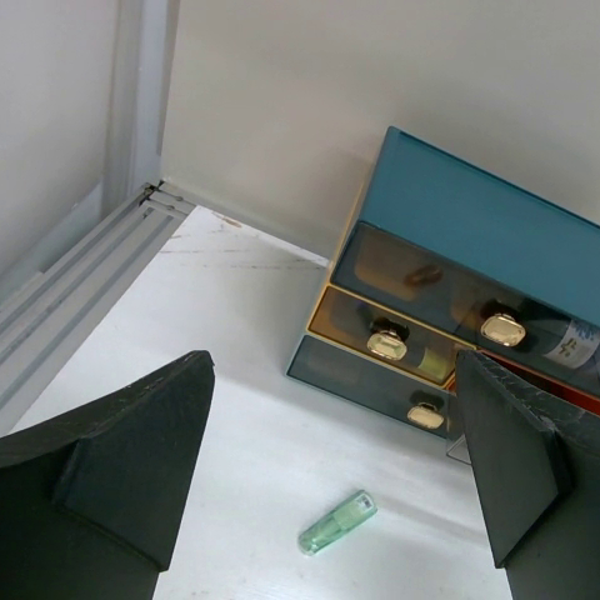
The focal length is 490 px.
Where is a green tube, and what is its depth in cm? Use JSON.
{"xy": [359, 506], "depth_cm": 47.7}
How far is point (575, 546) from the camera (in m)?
0.07
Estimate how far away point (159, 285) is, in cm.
59.3
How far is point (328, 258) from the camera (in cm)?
76.5
